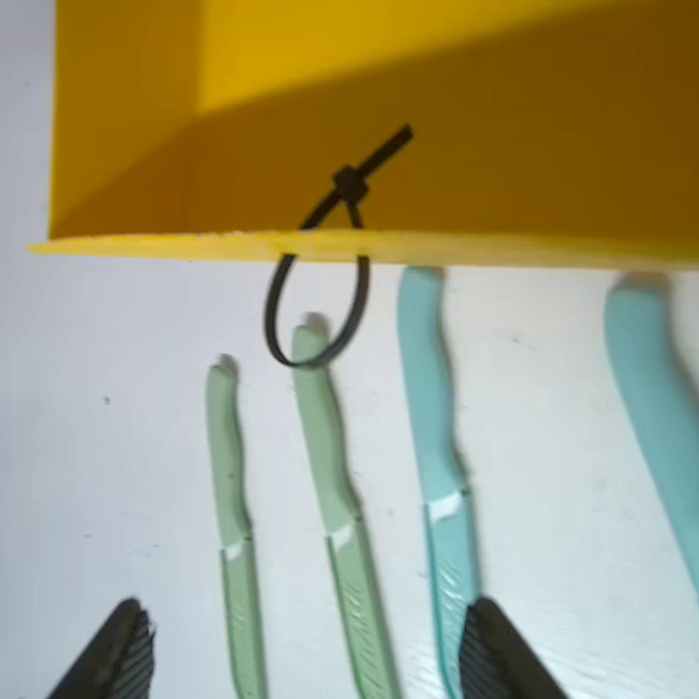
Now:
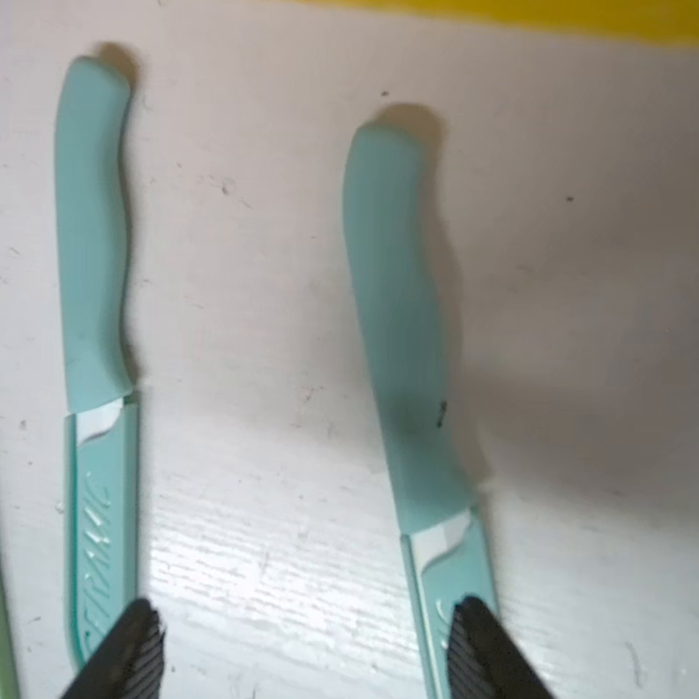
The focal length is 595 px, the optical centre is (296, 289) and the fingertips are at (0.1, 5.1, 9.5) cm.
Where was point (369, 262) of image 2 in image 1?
[633, 382]
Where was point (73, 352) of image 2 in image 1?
[422, 459]
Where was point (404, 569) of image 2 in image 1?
out of view
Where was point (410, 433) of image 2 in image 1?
[690, 512]
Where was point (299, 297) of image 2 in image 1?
[583, 412]
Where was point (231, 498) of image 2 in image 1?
[551, 567]
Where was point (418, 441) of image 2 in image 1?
out of view
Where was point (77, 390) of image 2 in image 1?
[427, 486]
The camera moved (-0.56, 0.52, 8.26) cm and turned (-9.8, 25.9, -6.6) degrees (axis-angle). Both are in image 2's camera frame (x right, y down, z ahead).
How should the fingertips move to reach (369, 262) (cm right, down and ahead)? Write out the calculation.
In image 1: (633, 382)
Lens distortion: small
With the camera's turn undone = (633, 382) rotated by (9.8, -25.9, 6.6) degrees = (326, 291)
Disparity in x = 326 - 369 = -43 px
Pixels from centre = 326 - 296 = 30 px
Depth = (focal length × move right - pixels from centre × move ahead) / disparity = (595 × (-0.56) - 30 × 8.26) / (-43) = (-333.2 - 247.8) / (-43) = -581 / (-43) = 13.5 cm
Right of the camera = (x - centre x) × depth / focal length = (369 - 296) × 13.5 / 595 = 1.7 cm
Down from the camera = (y - centre y) × depth / focal length = (262 - 289) × 13.5 / 595 = -0.6 cm
Offset = (right, down, depth) - fingertips = (1.7, -0.6, 13.5) - (0.1, 5.1, 9.5) = (1.6, -5.7, 4.0) cm
Between the fingers? no
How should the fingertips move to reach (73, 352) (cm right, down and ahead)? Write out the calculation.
In image 1: (422, 459)
Lens distortion: small
With the camera's turn undone = (422, 459) rotated by (9.8, -25.9, 6.6) degrees = (134, 351)
Disparity in x = 134 - 73 = 61 px
Pixels from centre = 134 - 296 = -162 px
Depth = (focal length × move right - pixels from centre × move ahead) / disparity = (595 × (-0.56) - (-162) × 8.26) / 61 = (-333.2 - (-1338.12)) / 61 = 1004.92 / 61 = 16.5 cm
Right of the camera = (x - centre x) × depth / focal length = (73 - 296) × 16.5 / 595 = -6.2 cm
Down from the camera = (y - centre y) × depth / focal length = (352 - 289) × 16.5 / 595 = 1.7 cm
Offset = (right, down, depth) - fingertips = (-6.2, 1.7, 16.5) - (0.1, 5.1, 9.5) = (-6.3, -3.4, 7.0) cm
Between the fingers? no
